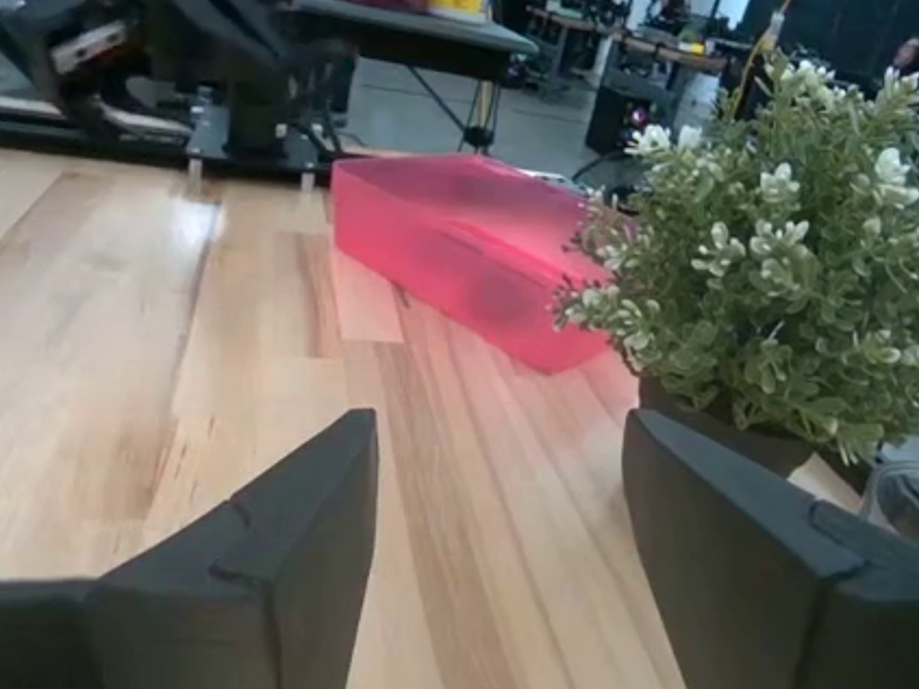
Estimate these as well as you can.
Along the gripper's pointing direction, how far is the fingertip plane from the plant in metres?
The plant is 0.125 meters ahead.
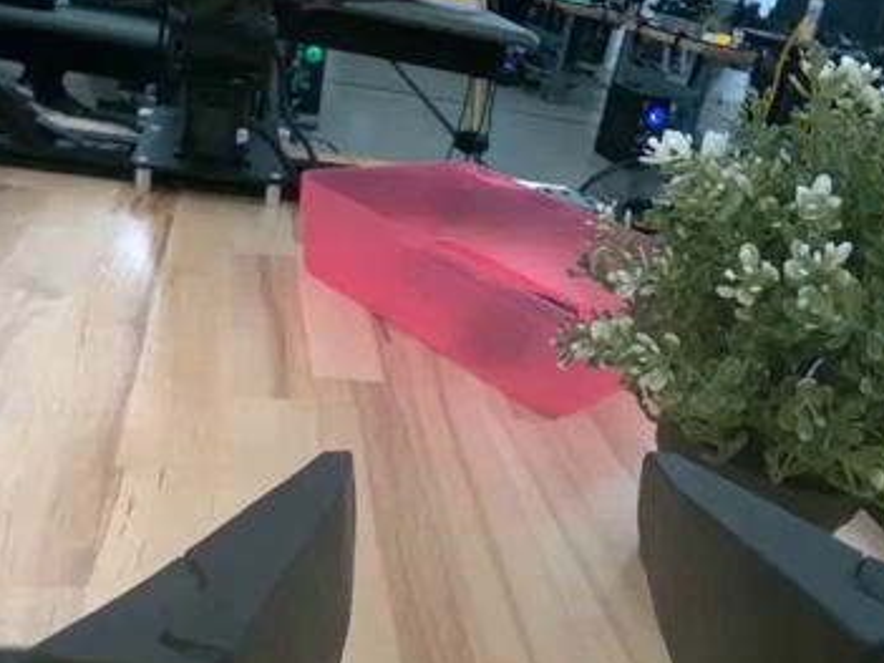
Along the gripper's pointing direction, how far is the fingertip plane from the plant in metres?
The plant is 0.124 meters ahead.
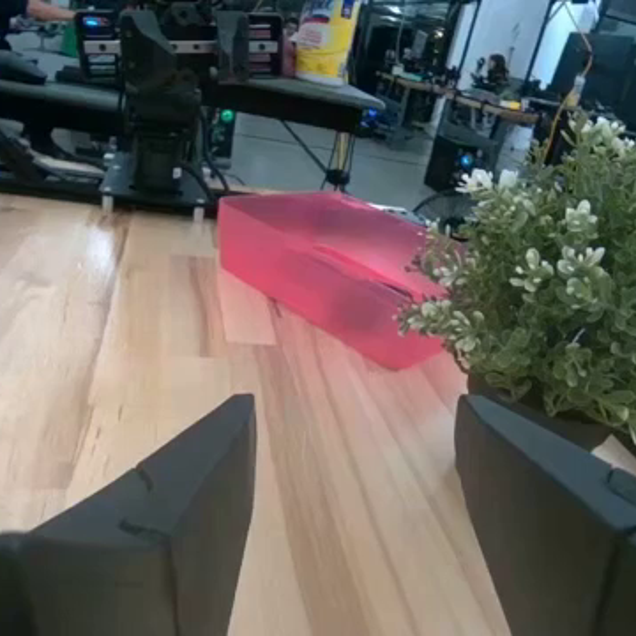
Along the gripper's pointing direction, how far is the fingertip plane from the plant in metres?
The plant is 0.124 meters ahead.
